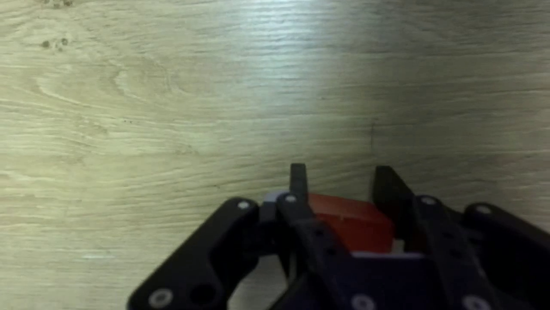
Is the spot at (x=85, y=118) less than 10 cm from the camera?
No.
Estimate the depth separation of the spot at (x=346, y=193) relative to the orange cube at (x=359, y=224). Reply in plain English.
The spot at (x=346, y=193) is farther by 4.3 cm.
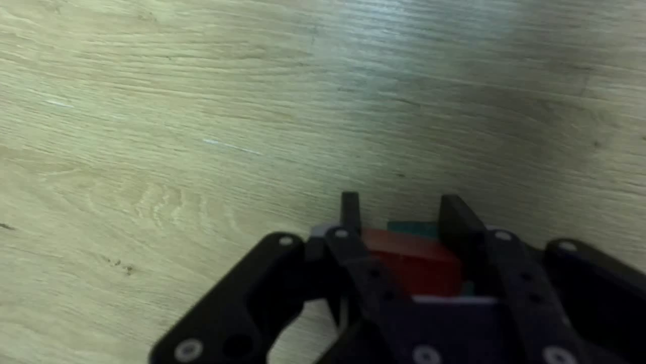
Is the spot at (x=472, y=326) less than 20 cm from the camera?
Yes.
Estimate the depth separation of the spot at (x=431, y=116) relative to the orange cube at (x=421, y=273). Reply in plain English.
The spot at (x=431, y=116) is farther by 6.8 cm.
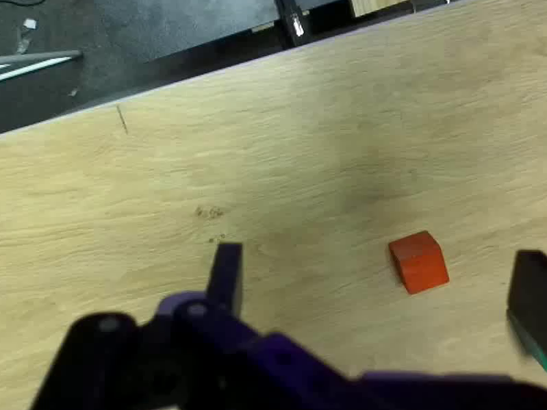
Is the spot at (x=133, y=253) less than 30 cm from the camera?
No.
